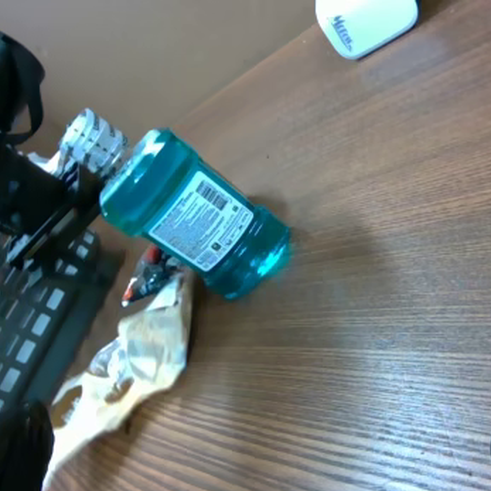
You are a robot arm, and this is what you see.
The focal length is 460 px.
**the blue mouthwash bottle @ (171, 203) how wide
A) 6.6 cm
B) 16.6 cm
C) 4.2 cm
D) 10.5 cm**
A

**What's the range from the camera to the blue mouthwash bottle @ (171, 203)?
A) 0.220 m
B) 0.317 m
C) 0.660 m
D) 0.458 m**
B

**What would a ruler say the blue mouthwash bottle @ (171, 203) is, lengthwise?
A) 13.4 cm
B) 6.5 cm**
A

